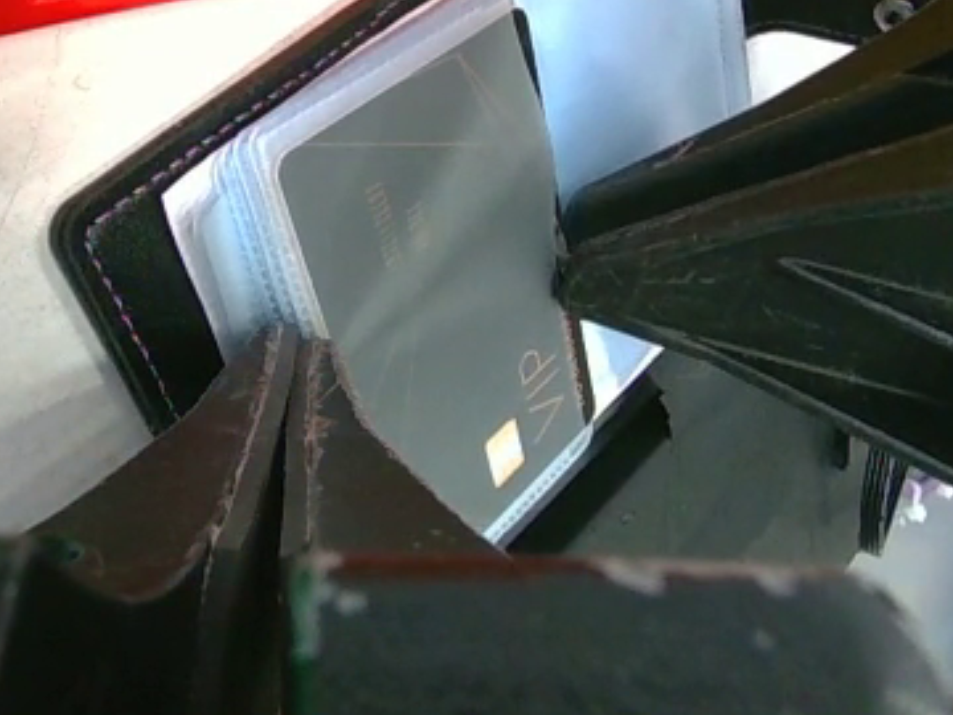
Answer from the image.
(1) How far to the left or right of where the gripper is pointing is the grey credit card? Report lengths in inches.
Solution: Best guess: 0.8 inches to the right.
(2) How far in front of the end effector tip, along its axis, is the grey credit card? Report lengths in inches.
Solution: 1.0 inches more.
